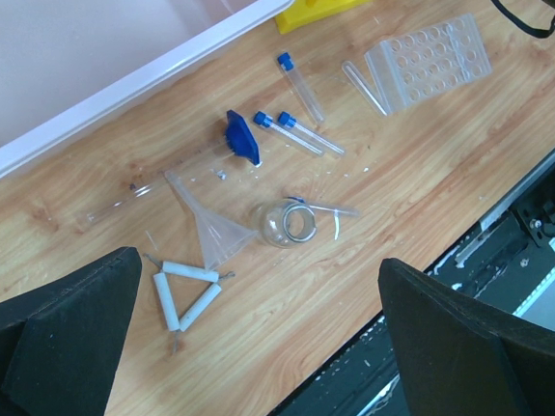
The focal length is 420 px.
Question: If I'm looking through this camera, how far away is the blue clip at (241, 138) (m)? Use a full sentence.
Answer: The estimated depth of the blue clip at (241, 138) from the camera is 0.382 m.

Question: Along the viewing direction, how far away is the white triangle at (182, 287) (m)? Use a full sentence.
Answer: Along the camera's viewing axis, the white triangle at (182, 287) is 0.399 m out.

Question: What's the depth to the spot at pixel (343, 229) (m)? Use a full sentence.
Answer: The spot at pixel (343, 229) has a depth from the camera of 0.462 m.

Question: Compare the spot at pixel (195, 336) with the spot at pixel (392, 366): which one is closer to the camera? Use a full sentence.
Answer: Between the spot at pixel (195, 336) and the spot at pixel (392, 366), the one that comes first in depth is the spot at pixel (195, 336).

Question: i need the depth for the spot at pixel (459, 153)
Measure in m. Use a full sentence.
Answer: Relative to the camera, the spot at pixel (459, 153) sits at a depth of 0.521 m.

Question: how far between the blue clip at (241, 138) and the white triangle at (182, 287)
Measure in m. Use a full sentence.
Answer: The 3D distance between the blue clip at (241, 138) and the white triangle at (182, 287) comes to 0.153 m.

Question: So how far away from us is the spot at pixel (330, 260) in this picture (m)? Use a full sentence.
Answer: The camera is separated from the spot at pixel (330, 260) by 0.455 m.

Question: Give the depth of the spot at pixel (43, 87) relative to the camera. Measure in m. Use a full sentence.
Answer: The estimated depth of the spot at pixel (43, 87) from the camera is 0.366 m.

